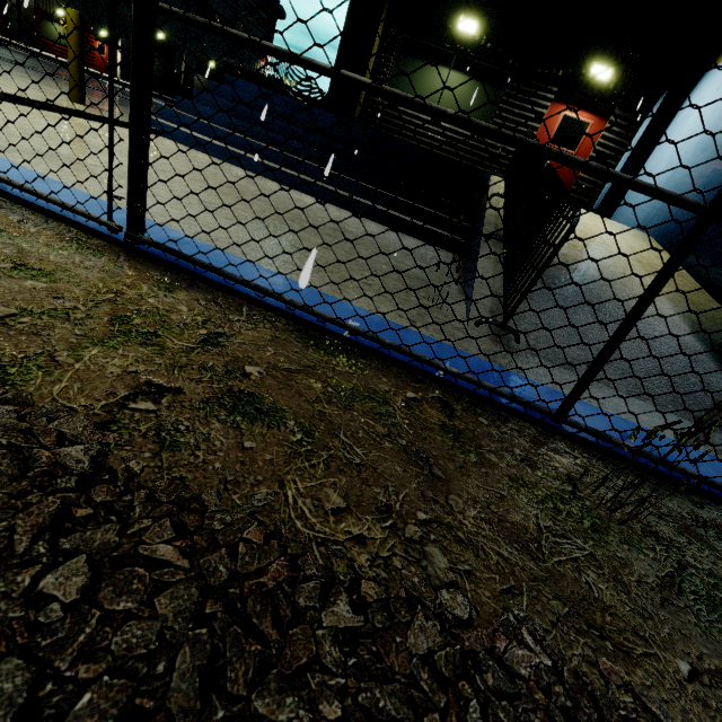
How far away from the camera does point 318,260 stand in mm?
2996

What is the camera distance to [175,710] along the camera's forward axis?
53 centimetres

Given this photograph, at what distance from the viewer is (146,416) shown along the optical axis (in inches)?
41.7

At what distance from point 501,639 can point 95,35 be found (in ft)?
146

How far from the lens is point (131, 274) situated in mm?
1783

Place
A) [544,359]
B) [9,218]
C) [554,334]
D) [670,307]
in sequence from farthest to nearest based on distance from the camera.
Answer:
[670,307], [554,334], [544,359], [9,218]

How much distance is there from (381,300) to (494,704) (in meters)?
2.21

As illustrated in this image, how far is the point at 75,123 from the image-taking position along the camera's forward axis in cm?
476

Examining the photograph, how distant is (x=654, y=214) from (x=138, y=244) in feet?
31.8

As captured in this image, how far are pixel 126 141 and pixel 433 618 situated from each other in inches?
251

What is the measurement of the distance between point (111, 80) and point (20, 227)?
85 centimetres

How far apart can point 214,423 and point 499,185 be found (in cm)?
774

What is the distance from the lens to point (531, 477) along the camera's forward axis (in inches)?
56.8

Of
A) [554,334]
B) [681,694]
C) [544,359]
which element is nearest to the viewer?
[681,694]

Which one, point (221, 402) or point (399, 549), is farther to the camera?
point (221, 402)

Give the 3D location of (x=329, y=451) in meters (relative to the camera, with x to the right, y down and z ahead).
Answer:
(-0.10, 0.30, 1.19)

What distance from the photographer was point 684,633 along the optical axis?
3.40 ft

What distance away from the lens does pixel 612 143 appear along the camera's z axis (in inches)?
364

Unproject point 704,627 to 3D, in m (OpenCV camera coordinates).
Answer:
(1.03, 0.80, 1.08)

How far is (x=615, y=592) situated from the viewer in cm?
108

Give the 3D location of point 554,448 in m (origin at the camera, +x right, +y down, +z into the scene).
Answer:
(0.91, 0.41, 1.71)

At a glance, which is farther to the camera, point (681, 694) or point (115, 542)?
point (681, 694)

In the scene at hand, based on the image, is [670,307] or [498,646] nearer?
[498,646]
